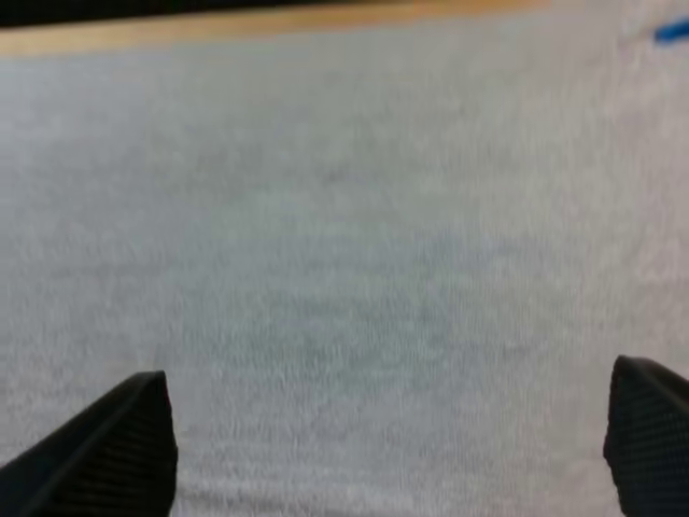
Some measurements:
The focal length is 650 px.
What's the distance to the surface at (398, 81) from the camera position in cm? Round it. 60
What's the distance to the surface at (36, 36) from the camera position in cm? Round it. 75
What's the distance to the surface at (614, 317) from the camera position in cm? Round it. 44
What's the distance to the surface at (416, 33) from the camera position in cm? Round it. 63
What's the distance to the surface at (244, 236) from the camera position in cm? Round it. 54
What's the distance to the surface at (393, 268) from the camera position in cm? Round it. 49
